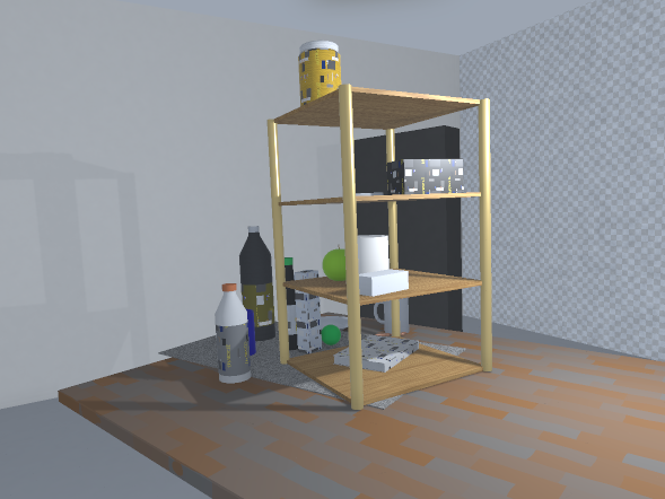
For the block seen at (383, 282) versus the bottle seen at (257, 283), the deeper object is the bottle.
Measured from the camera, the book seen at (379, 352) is 105.0 cm away.
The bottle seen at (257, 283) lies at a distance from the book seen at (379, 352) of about 40.2 cm.
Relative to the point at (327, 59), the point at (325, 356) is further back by 14.9 cm.
